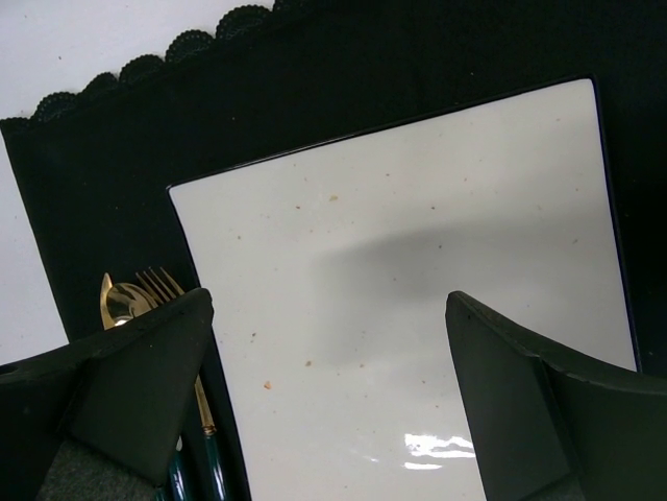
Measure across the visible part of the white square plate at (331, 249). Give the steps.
Actual size ≈ 21.0 cm
Edge pixels: (224, 367), (618, 266)
Size in pixels = √((618 - 224)² + (367 - 266)²) = 407 px
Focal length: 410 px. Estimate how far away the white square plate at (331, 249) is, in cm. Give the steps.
Depth = focal length · actual size / size in pixels = 410 · 21.0 / 407 = 21.2 cm
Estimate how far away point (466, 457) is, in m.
0.211
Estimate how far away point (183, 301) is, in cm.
12.8
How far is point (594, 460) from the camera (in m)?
0.063
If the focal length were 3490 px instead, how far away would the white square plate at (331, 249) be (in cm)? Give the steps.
Depth = focal length · actual size / size in pixels = 3490 · 21.0 / 407 = 180.1 cm
